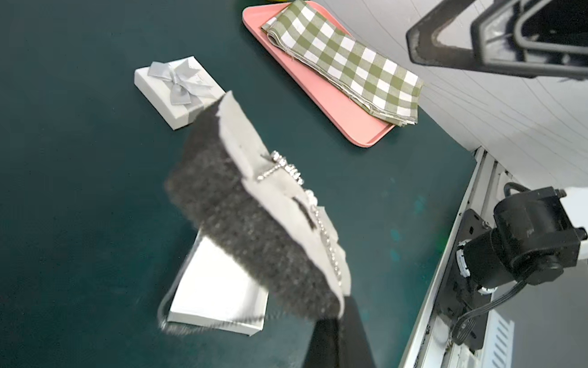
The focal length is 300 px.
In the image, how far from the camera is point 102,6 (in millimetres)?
405

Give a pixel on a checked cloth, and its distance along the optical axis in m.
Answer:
[343, 60], 0.544 m

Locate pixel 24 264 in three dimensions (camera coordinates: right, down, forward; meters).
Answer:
(-0.192, 0.052, 0.258)

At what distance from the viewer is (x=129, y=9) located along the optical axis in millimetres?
421

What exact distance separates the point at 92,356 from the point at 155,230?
0.092 meters

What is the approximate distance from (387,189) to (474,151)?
33.5cm

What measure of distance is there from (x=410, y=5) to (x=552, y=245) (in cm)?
48.3

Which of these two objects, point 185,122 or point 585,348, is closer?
point 185,122

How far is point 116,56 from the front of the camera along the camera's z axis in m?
0.376

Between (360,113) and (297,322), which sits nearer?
(297,322)

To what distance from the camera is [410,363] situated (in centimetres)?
32.2

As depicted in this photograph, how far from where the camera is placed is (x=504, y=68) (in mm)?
90

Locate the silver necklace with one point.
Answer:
[283,164]

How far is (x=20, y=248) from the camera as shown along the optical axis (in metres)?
0.261

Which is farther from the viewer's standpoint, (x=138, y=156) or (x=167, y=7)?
(x=167, y=7)

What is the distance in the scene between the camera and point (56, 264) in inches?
10.38

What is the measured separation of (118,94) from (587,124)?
736mm

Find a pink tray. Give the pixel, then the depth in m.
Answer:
(319, 84), 0.489 m

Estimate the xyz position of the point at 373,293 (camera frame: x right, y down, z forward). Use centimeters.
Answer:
(9.2, 11.5, 34.6)

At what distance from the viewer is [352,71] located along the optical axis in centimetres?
53.9
